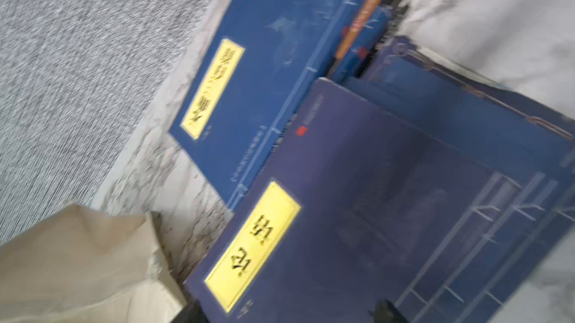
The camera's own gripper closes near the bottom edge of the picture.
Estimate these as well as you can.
Along the gripper's pointing direction, the navy book at (292, 7) lies ahead of the fingertips by 19.3 cm.
